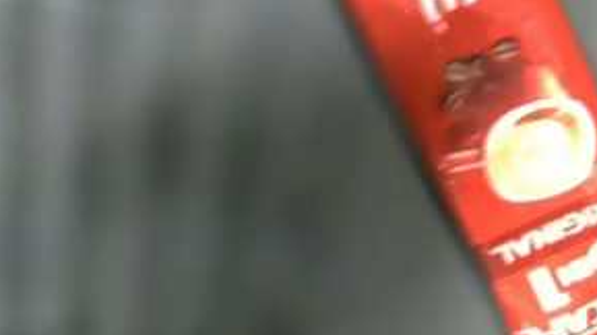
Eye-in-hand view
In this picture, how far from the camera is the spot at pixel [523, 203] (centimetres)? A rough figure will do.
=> 11 centimetres.
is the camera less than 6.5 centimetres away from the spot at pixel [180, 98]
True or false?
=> False.
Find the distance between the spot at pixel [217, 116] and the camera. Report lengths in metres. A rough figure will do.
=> 0.12 metres.
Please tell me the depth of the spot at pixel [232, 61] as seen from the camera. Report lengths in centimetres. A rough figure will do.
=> 12 centimetres.
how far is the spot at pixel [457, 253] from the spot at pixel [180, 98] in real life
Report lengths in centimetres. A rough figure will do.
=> 6 centimetres.
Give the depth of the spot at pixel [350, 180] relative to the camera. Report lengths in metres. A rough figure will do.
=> 0.12 metres.
